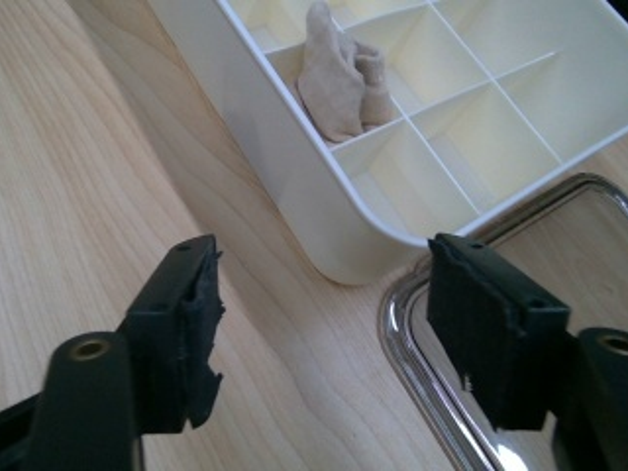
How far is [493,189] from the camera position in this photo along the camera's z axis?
0.262 meters

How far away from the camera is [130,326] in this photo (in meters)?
0.066

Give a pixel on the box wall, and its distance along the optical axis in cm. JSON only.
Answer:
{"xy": [295, 167], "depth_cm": 17.5}

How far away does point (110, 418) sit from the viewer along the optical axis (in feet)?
0.167

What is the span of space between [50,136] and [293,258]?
0.445 ft

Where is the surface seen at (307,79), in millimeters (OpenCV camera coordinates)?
(-4, -75, 205)

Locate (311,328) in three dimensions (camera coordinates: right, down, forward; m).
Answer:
(-0.002, 0.044, 0.204)

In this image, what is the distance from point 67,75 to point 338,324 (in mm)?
193

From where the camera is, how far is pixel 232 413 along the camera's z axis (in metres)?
0.180

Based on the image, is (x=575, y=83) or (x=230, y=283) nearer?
(x=230, y=283)

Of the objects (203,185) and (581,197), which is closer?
(203,185)

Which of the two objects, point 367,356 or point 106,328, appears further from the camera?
point 367,356

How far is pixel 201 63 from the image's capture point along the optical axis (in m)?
0.218

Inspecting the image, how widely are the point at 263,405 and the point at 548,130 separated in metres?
0.239

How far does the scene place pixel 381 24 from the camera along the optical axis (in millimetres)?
236

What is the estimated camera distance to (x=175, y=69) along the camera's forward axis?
0.782ft

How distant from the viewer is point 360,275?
0.197 meters

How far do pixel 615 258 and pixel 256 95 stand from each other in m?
0.240
